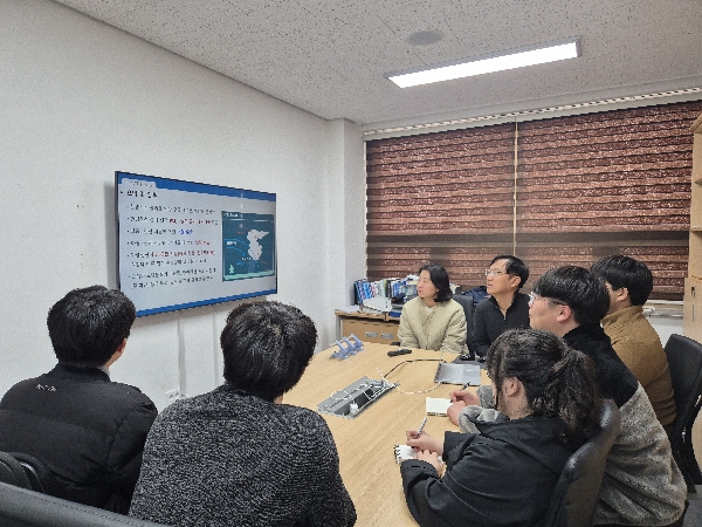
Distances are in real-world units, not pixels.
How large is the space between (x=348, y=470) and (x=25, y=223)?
6.23 ft

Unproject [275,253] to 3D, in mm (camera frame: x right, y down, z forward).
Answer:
(-623, -82, 3580)

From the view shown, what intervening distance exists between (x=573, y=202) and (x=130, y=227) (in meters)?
3.48

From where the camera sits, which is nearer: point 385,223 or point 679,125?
point 679,125

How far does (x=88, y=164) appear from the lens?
232 cm

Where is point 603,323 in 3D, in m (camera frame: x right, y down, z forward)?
(1.13, 0.27, 1.94)

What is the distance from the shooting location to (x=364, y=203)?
4.68 metres

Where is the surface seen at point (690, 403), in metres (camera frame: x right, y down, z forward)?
(1.29, 0.53, 1.65)

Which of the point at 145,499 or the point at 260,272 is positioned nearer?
the point at 145,499

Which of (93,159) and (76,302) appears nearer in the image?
(76,302)

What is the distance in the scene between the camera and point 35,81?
6.86 feet

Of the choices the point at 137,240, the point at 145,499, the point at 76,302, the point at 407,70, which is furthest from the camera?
the point at 407,70

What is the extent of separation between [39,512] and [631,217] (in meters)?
4.14

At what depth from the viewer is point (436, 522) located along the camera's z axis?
3.44 ft

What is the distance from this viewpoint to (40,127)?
211 cm

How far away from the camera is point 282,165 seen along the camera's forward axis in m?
3.73

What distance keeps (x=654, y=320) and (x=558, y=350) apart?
3.07m

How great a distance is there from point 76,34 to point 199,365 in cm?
209

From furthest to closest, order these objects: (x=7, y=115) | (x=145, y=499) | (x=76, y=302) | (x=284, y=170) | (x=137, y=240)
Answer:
(x=284, y=170) → (x=137, y=240) → (x=7, y=115) → (x=76, y=302) → (x=145, y=499)

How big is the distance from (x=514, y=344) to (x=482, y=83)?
278cm

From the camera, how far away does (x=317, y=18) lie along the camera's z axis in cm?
229

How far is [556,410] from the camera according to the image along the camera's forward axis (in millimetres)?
1030

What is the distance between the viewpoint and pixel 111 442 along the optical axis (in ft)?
3.75
